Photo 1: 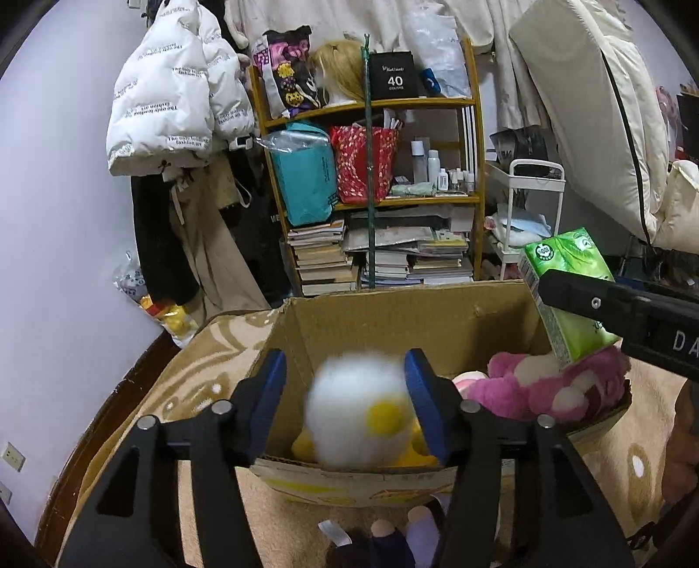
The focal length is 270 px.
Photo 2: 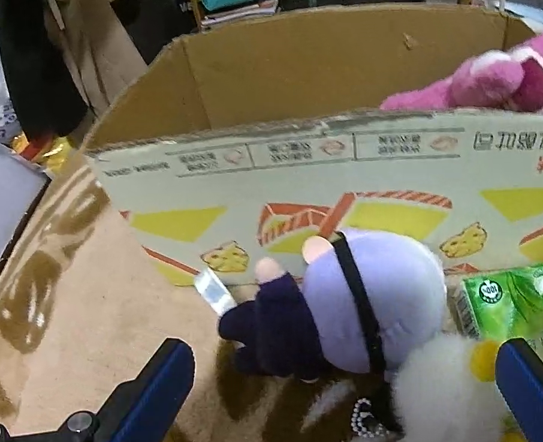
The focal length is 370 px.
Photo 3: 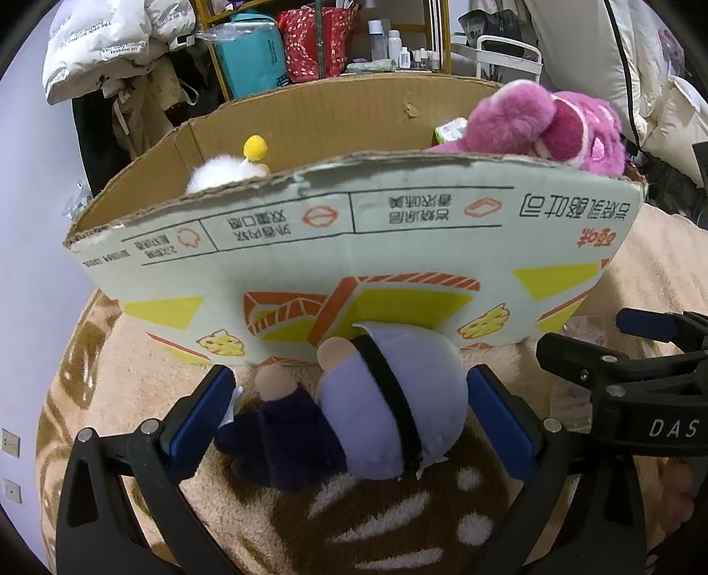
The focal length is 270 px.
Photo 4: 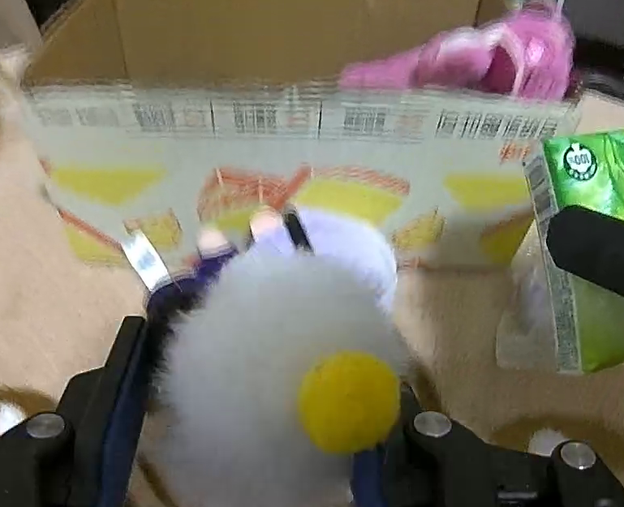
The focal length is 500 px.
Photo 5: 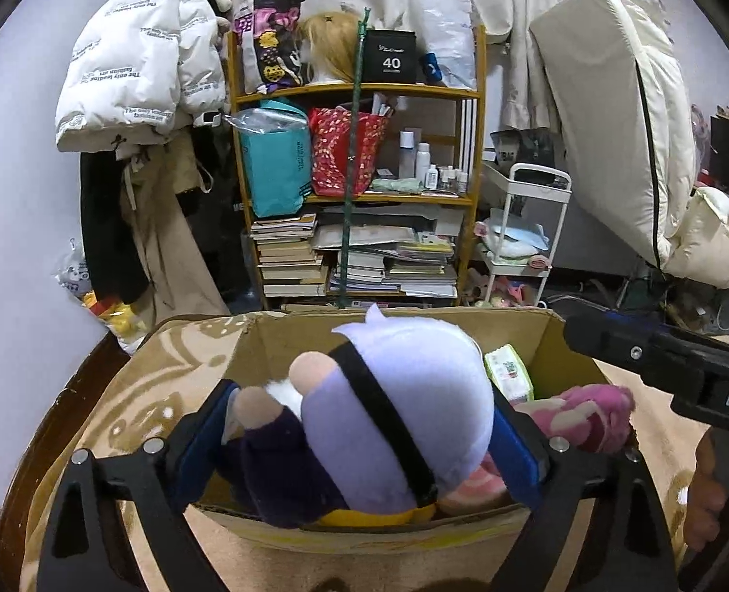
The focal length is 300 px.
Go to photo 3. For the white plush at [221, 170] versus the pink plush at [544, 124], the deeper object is the white plush.
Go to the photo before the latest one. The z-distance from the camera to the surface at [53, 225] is 27.1 cm.
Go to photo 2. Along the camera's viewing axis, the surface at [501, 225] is 15.6 cm out.
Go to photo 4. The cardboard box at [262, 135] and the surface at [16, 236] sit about 16.9 cm from each other.
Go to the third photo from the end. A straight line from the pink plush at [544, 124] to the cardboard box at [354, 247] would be 7.4 cm long.
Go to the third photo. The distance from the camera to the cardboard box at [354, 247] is 7.3 cm.
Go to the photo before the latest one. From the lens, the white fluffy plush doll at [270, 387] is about 8.3 cm away.
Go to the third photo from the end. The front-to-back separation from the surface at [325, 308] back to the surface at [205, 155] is 7.7 cm.
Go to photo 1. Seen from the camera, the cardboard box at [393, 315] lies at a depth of 22.7 cm.
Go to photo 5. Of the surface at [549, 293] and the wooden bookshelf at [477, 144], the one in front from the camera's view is the wooden bookshelf at [477, 144].
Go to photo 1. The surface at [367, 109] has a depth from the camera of 64.6 cm.
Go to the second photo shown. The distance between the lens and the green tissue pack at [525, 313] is 13.6 cm.
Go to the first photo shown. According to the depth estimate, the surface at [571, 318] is 9.9 cm from the camera.
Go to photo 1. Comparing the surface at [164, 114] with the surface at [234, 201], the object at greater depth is the surface at [234, 201].
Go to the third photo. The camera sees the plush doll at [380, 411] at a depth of 6.7 cm.
